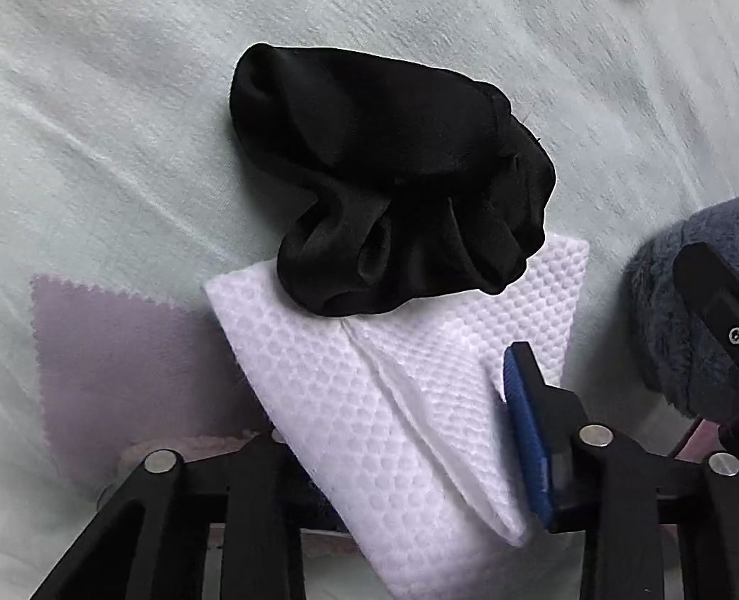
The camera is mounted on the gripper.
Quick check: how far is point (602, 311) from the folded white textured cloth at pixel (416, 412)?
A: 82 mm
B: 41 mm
A
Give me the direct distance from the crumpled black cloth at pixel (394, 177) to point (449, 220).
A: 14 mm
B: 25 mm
A
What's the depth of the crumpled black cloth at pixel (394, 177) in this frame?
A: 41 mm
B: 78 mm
B
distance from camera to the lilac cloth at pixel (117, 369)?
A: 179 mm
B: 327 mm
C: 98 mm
C
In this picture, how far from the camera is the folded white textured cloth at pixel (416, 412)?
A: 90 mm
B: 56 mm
A
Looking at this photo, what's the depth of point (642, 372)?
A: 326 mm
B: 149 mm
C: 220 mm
B
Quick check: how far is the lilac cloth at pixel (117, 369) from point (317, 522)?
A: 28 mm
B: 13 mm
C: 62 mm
C
